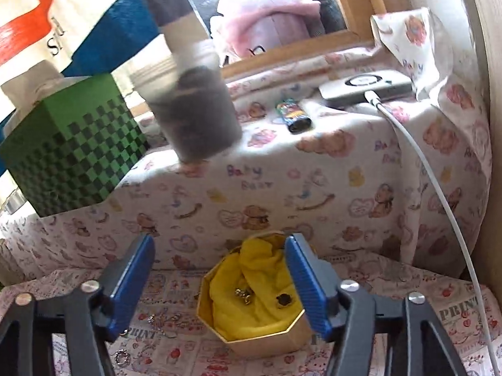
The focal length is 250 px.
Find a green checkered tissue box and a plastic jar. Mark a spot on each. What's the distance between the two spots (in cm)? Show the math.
Green checkered tissue box: pixel (68, 154), depth ~ 22.3 cm
Plastic jar: pixel (185, 90), depth ~ 21.1 cm
Gap across the image ~ 13.8 cm
Depth gap = 22.3 - 21.1 = 1.2 cm
Straight-line distance = sqrt(gap across the image**2 + depth gap**2) = sqrt(13.8**2 + 1.2**2) = 13.9 cm
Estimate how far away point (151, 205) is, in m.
0.265
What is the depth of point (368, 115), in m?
0.174
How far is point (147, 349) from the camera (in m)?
0.212
